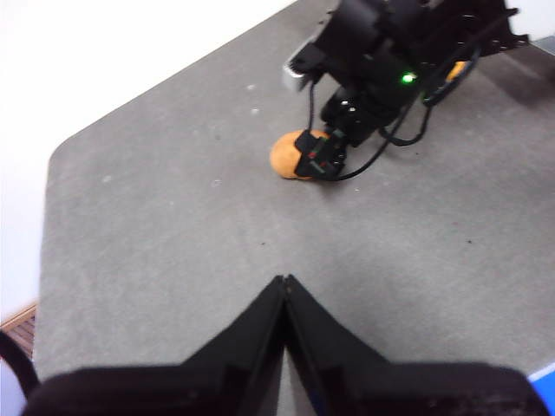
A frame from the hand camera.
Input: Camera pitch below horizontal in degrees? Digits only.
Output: 47
